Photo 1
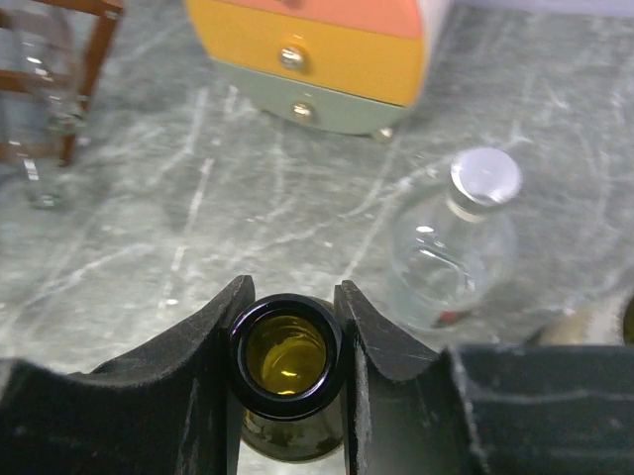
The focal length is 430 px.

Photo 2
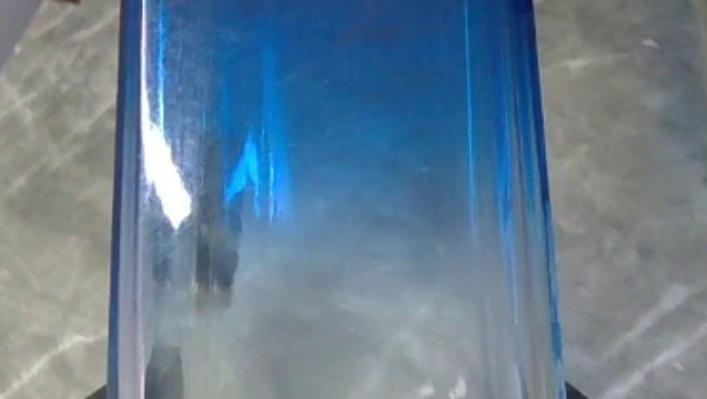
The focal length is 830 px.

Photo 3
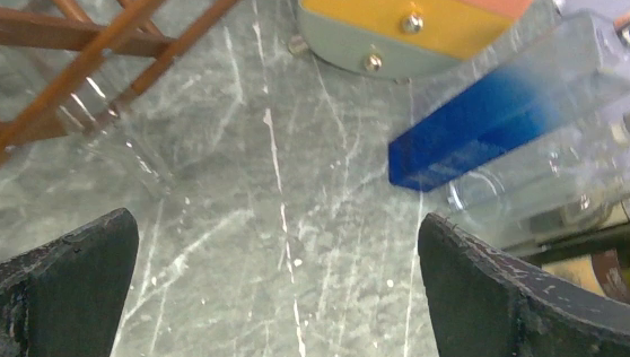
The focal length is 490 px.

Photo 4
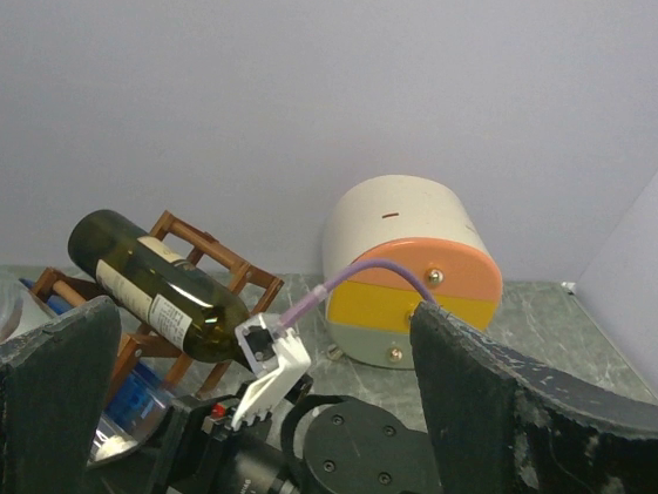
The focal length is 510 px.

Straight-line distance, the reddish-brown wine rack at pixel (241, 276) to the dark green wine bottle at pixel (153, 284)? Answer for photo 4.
Close to 98 millimeters.
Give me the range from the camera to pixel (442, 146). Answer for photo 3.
518 millimeters or so.
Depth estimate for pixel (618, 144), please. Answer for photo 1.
Estimated at 466 millimeters.
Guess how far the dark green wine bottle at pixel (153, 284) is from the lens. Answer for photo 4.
It's 473 millimeters away.
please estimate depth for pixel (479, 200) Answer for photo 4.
Looks like 919 millimeters.
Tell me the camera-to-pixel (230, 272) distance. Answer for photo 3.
I'd estimate 474 millimeters.
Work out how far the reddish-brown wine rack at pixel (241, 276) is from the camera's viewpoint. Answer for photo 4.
Around 537 millimeters.
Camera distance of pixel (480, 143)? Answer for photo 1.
That's 485 millimeters.
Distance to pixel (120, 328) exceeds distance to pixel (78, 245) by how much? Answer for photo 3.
311 millimeters farther.
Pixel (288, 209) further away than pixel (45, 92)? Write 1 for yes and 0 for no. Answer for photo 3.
1
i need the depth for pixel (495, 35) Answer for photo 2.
About 121 millimeters from the camera.
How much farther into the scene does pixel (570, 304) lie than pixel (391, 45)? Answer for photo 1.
Depth difference is 73 millimeters.
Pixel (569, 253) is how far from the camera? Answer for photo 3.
Pixel (569, 253) sits about 513 millimeters away.
